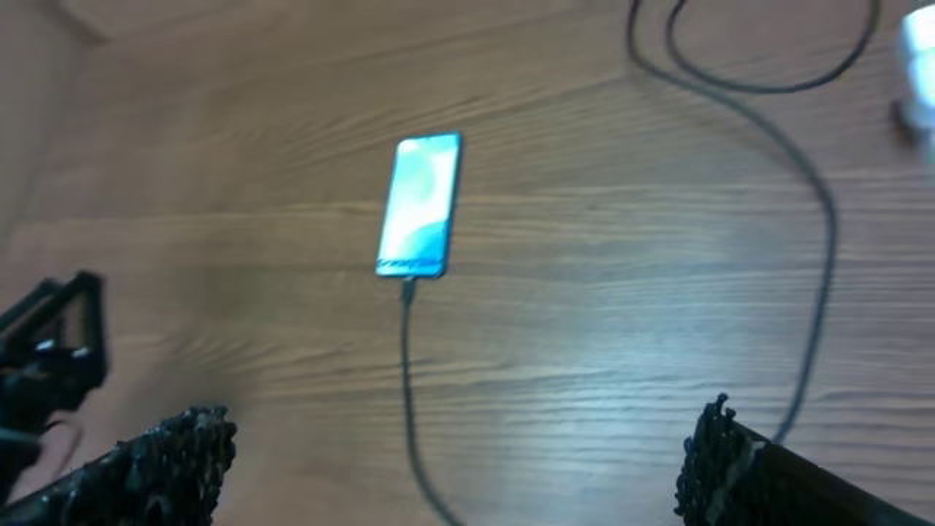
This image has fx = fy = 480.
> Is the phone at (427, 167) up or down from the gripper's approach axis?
down
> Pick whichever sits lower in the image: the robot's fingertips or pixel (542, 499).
pixel (542, 499)
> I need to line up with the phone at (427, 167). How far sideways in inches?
left: 1.6
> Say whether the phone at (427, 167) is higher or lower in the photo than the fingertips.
higher
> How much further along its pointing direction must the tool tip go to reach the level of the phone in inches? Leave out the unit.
16.7
